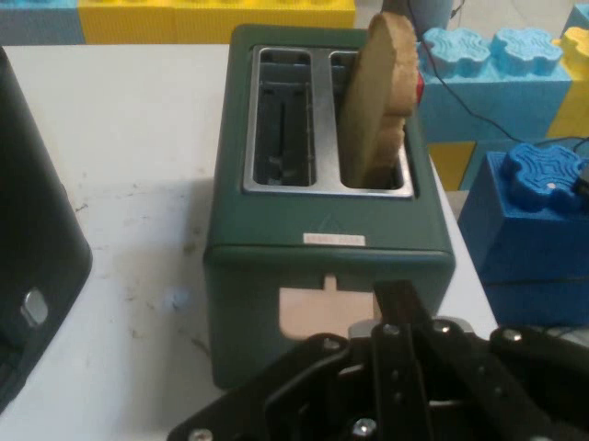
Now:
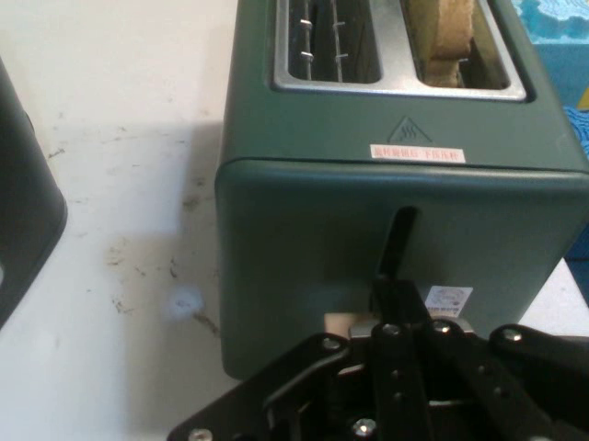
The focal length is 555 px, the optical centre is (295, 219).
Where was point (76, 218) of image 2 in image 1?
[99, 262]
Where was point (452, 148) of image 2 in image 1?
[357, 235]
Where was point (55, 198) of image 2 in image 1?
[84, 249]
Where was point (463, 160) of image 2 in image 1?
[363, 243]
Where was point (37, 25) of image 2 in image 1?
[61, 94]
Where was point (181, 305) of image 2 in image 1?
[181, 332]
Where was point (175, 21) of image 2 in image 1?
[177, 89]
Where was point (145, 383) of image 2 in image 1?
[154, 393]
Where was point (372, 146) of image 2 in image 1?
[304, 234]
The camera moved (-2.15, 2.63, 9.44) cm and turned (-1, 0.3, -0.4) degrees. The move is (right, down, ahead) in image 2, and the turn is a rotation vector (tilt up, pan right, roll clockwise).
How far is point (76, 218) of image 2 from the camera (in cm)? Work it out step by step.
Same point in image 1: (99, 262)
Lens distortion: small
Corrected for the turn = (99, 262) rotated by (1, -0.3, 0.4) degrees = (96, 251)
Shift in y = 251 - 218 = 33 px
Pixels from centre = 251 - 219 = 32 px
Depth = (focal length × move down - pixels from centre × move ahead) / shift = (555 × 2.63 - 32 × 9.44) / 33 = (1459.65 - 302.08) / 33 = 1157.57 / 33 = 35.1 cm
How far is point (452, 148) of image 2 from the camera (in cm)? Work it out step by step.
Same point in image 1: (357, 235)
Lens distortion: small
Corrected for the turn = (357, 235) rotated by (1, -0.3, 0.4) degrees = (354, 226)
Shift in x = 354 - 452 = -98 px
Pixels from centre = 354 - 295 = 59 px
Depth = (focal length × move right - pixels from centre × move ahead) / shift = (555 × (-2.15) - 59 × 9.44) / (-98) = (-1193.25 - 556.96) / (-98) = -1750.21 / (-98) = 17.9 cm
